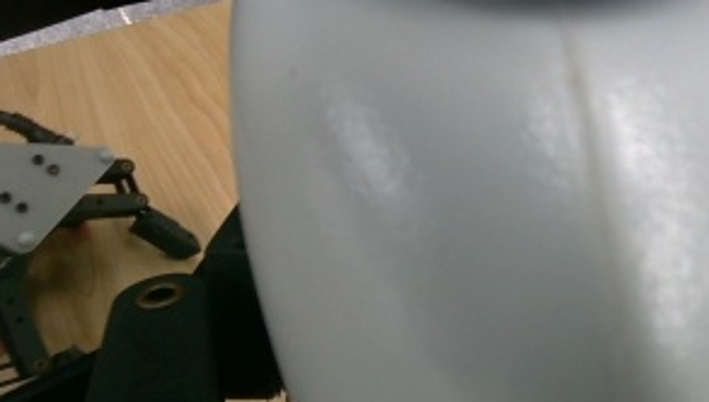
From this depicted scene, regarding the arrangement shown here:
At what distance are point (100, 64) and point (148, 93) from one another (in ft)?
0.194

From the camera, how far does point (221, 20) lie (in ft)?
1.659

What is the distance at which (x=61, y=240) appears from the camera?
36.6cm

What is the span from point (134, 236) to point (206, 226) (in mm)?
46

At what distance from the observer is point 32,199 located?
238 mm

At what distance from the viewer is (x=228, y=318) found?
8.2 centimetres

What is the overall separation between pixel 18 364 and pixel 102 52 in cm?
30.0

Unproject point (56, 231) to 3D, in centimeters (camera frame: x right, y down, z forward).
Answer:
(-19.5, 1.9, 37.1)

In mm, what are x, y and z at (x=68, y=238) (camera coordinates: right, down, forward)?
(-186, 24, 368)

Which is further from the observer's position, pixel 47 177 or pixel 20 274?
pixel 20 274

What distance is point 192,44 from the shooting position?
48.2cm

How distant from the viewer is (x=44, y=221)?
0.241 m

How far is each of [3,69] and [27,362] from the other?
29.9cm

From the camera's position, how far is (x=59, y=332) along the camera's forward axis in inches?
12.99

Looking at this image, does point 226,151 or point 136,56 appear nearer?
point 226,151

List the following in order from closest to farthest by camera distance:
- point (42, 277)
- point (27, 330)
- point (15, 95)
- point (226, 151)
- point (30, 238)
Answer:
point (30, 238), point (27, 330), point (42, 277), point (226, 151), point (15, 95)

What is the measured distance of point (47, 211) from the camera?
24.2cm
